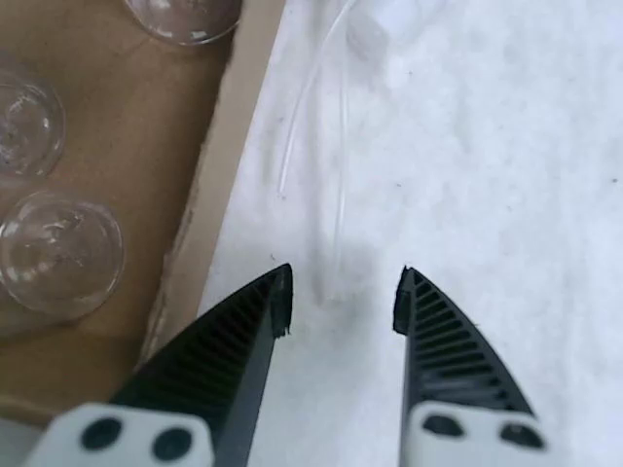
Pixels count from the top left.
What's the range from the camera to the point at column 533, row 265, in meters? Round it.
About 0.14 m
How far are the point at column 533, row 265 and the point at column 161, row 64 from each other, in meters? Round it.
About 0.14 m
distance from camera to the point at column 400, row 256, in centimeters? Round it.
About 14 cm
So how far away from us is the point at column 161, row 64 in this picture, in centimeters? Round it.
About 15 cm
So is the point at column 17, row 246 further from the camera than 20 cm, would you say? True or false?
False
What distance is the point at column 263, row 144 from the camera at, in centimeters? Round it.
About 15 cm
